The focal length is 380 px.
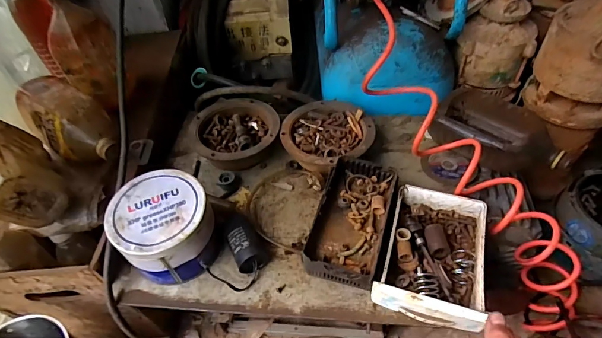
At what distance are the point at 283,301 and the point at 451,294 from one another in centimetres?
20.6

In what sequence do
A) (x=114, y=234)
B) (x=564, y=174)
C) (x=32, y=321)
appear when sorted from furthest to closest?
(x=564, y=174), (x=32, y=321), (x=114, y=234)

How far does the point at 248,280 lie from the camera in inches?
19.99

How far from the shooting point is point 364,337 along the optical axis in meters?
0.641

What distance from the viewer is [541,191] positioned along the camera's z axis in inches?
31.55

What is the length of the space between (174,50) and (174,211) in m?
0.477

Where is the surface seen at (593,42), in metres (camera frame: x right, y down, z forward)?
(0.425, -0.183, 0.550)

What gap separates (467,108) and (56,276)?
2.245 ft

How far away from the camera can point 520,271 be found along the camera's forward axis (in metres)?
0.584

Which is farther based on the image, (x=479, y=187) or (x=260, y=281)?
(x=479, y=187)

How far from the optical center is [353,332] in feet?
2.129

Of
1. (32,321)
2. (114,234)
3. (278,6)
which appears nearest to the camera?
(114,234)

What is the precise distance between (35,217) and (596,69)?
0.811 m

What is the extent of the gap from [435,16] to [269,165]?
433 mm

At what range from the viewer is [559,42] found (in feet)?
1.966

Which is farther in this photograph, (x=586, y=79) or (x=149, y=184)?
(x=586, y=79)

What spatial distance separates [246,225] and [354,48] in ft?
1.188

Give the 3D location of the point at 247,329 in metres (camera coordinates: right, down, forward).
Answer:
(-0.093, 0.281, 0.663)

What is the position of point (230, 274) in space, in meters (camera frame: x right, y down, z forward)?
(-0.095, 0.142, 0.512)

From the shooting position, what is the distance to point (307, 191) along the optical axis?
0.597 metres

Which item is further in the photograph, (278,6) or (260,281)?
(278,6)

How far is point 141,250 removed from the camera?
17.22 inches

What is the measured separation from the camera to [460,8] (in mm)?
633
